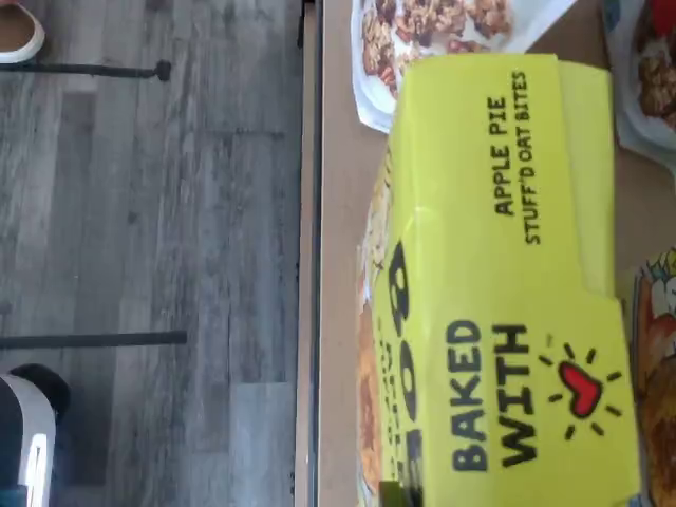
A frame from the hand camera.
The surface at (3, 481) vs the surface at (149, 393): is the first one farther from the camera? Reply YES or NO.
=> NO
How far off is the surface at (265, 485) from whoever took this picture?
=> The depth of the surface at (265, 485) is 37.1in.
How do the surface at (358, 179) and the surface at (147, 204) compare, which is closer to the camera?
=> Between the surface at (358, 179) and the surface at (147, 204), the one closer to the camera is the surface at (358, 179).
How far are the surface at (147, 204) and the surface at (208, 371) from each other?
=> Taking depth into account, the surface at (147, 204) and the surface at (208, 371) are 11.6in apart.
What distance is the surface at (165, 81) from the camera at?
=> From the viewpoint of this photo, the surface at (165, 81) is 43.9in away.
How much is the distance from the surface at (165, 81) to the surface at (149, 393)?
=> The surface at (149, 393) lies at a distance from the surface at (165, 81) of about 21.0in.
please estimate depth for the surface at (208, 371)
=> From the viewpoint of this photo, the surface at (208, 371) is 38.6in away.
